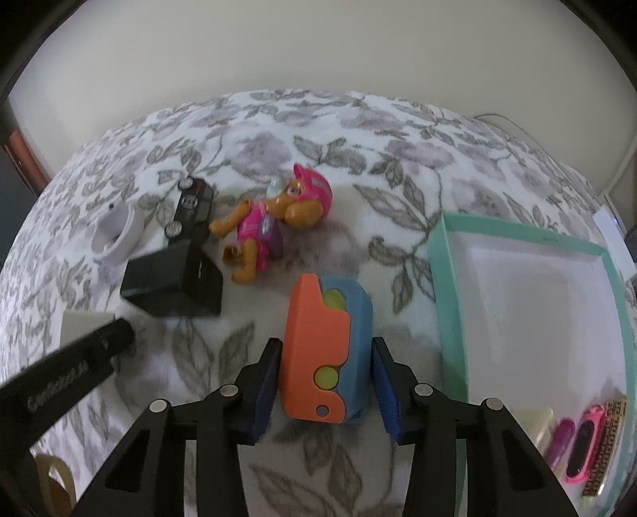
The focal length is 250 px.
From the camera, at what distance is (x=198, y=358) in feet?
0.39

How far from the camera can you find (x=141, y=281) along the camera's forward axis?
0.330 ft

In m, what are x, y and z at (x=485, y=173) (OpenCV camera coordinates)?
(0.162, -0.107, 0.188)

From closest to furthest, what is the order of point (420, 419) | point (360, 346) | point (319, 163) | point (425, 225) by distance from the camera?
1. point (420, 419)
2. point (360, 346)
3. point (425, 225)
4. point (319, 163)

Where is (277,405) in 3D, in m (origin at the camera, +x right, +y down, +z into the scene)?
(-0.023, 0.063, 0.110)

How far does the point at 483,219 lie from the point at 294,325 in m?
0.13

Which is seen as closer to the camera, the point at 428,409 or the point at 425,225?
the point at 428,409

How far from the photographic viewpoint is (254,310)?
0.13 m

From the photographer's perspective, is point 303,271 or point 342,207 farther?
point 342,207

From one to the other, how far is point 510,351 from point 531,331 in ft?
0.09

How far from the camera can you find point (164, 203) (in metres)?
0.18

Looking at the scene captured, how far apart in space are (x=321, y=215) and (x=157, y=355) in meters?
0.13

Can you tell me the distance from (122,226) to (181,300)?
0.14 m

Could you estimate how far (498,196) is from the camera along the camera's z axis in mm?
174

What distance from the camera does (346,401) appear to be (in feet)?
0.31

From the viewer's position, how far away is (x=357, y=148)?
0.648ft

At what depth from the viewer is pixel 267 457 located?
97mm

